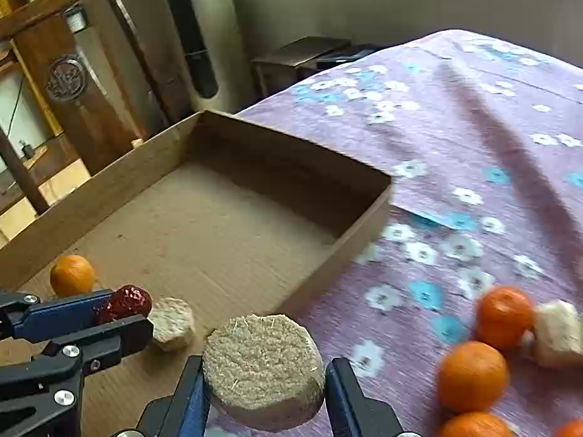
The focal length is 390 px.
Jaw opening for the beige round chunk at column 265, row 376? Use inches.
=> 1.4 in
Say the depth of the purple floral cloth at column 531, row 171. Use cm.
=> 24.7 cm
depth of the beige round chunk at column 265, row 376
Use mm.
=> 104 mm
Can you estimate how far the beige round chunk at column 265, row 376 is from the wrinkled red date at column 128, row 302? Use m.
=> 0.102 m
